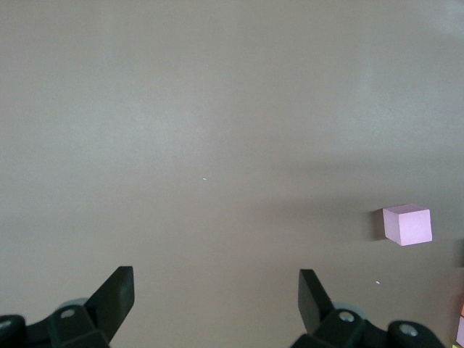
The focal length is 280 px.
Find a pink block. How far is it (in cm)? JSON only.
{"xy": [407, 222], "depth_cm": 53.2}
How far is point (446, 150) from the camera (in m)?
0.575
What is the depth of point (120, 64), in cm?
56.2
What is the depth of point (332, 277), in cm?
60.6
